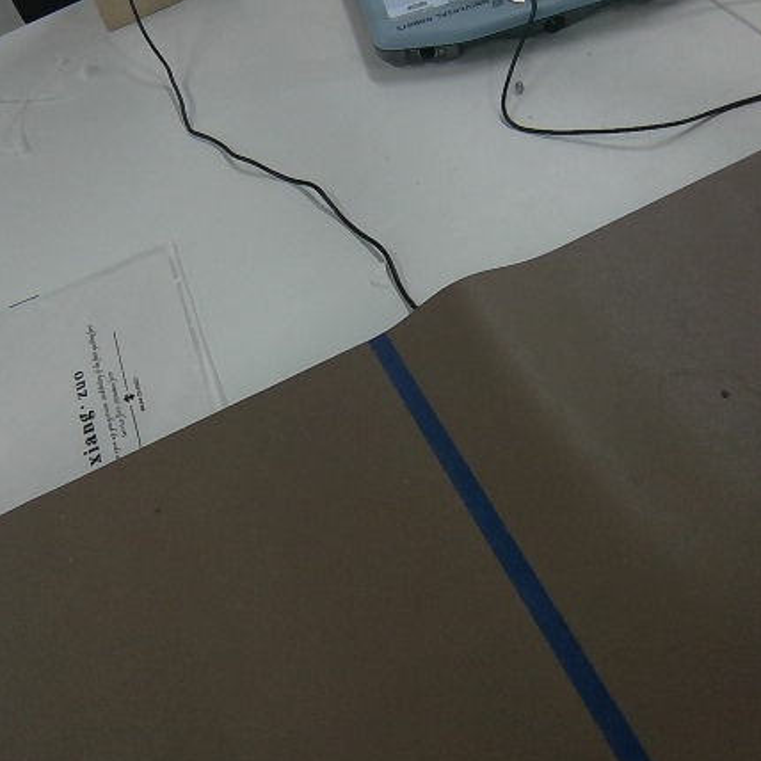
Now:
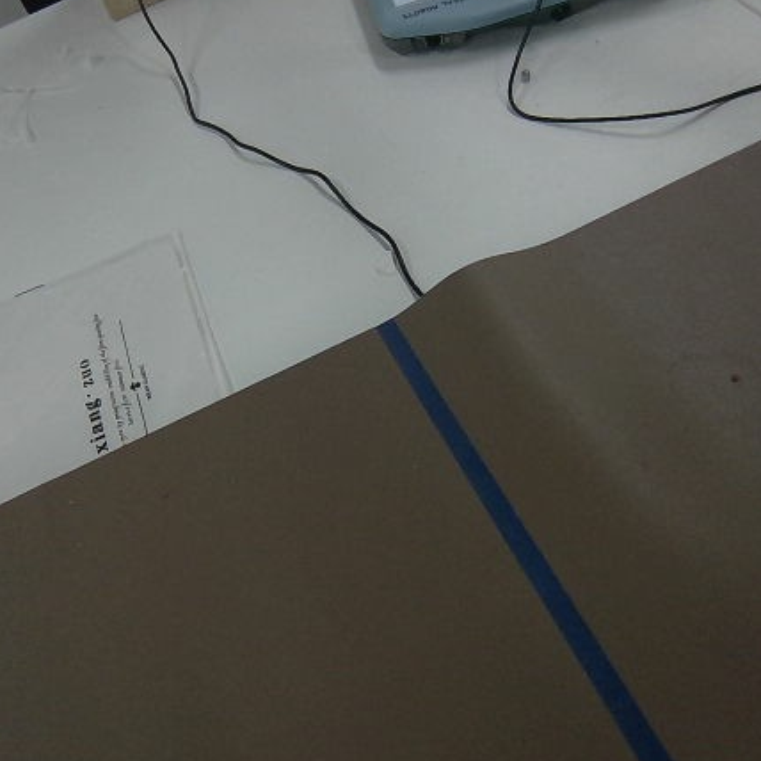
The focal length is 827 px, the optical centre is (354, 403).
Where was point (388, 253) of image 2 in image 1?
[382, 265]
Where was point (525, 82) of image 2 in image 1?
[518, 94]
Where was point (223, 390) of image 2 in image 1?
[216, 403]
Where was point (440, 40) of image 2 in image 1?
[434, 52]
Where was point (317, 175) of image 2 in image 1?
[312, 186]
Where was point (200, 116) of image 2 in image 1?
[194, 127]
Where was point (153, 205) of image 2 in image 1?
[148, 216]
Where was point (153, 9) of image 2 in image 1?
[148, 20]
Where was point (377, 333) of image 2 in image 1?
[370, 347]
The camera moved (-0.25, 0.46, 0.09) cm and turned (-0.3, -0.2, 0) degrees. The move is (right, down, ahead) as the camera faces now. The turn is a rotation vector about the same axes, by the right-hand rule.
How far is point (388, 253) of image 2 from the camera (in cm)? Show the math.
Match in image 1: (382, 265)
Lens distortion: small
Corrected for the turn = (382, 265) rotated by (0.3, 0.2, 0) degrees = (385, 261)
Disparity in y = 261 − 253 = 8 px, too small to triangulate
Depth by eye ≈ 59.5 cm
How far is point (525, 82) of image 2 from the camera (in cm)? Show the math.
Match in image 1: (518, 94)
Lens distortion: small
Corrected for the turn = (518, 94) rotated by (0.3, 0.2, 0) degrees = (521, 89)
Disparity in y = 89 − 82 = 7 px, too small to triangulate
Depth by eye ≈ 66.6 cm
